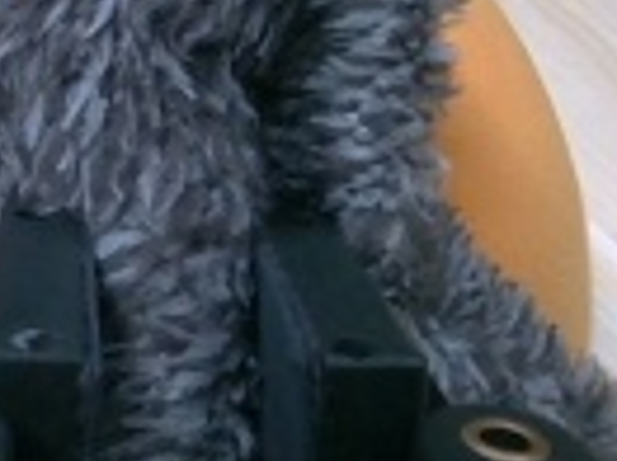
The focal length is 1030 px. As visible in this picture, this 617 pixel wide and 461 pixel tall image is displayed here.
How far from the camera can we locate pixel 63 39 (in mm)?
89

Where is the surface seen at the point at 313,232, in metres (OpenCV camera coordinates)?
(0.000, 0.000, 0.091)

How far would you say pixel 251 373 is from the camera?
8.6cm

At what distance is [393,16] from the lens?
10.0cm

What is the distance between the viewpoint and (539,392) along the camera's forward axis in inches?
4.18

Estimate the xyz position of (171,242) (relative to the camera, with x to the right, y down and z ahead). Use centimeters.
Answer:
(-1.2, 0.1, 8.7)

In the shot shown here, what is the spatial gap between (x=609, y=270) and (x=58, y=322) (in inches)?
6.53

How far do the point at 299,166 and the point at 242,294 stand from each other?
0.050ft

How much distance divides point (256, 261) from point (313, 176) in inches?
0.46

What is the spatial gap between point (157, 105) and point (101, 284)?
0.02m

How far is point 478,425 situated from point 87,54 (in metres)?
0.04

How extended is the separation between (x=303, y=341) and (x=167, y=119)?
1.00 inches

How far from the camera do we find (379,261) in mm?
96

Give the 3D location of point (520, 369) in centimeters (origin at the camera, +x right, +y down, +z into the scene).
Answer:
(1.9, 1.3, 10.6)

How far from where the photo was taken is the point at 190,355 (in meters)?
0.08

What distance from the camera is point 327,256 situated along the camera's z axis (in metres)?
0.09

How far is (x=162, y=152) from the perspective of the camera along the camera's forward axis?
89 millimetres

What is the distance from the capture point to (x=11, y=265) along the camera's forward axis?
0.08 m
